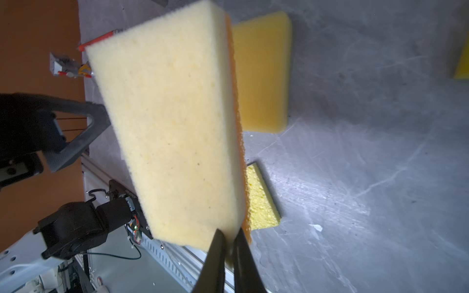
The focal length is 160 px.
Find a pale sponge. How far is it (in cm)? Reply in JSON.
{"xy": [162, 66], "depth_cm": 6.7}
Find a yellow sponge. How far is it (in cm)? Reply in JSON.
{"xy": [264, 216], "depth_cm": 20.9}
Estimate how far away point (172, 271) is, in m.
0.365
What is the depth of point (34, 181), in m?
0.490
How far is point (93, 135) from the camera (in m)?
0.139
